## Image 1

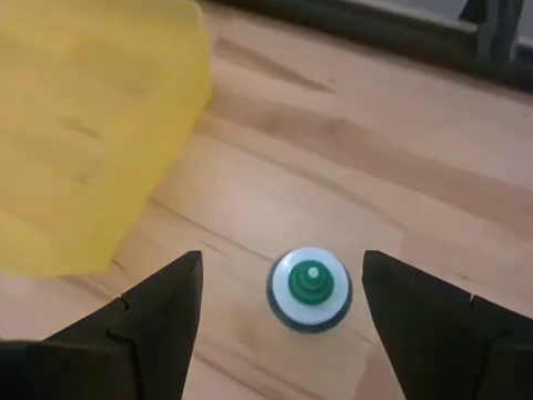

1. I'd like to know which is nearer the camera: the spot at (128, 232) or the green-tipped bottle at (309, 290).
the green-tipped bottle at (309, 290)
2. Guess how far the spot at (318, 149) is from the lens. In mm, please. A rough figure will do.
~250 mm
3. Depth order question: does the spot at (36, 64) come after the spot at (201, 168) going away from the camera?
yep
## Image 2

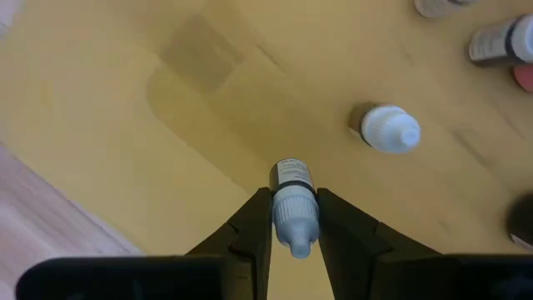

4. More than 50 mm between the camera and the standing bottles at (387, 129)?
yep
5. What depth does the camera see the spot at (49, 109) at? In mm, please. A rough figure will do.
~142 mm
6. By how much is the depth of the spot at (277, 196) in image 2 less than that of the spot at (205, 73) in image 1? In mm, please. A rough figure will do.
151 mm
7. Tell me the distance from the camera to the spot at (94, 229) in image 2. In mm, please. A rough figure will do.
~157 mm
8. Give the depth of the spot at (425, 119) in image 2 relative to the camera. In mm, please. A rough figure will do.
~132 mm
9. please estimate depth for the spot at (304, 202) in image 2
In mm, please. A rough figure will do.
~92 mm
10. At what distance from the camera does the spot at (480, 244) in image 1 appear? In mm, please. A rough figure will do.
~223 mm
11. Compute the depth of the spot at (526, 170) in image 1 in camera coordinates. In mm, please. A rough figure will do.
~235 mm
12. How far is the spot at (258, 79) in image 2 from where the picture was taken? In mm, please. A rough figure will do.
~132 mm
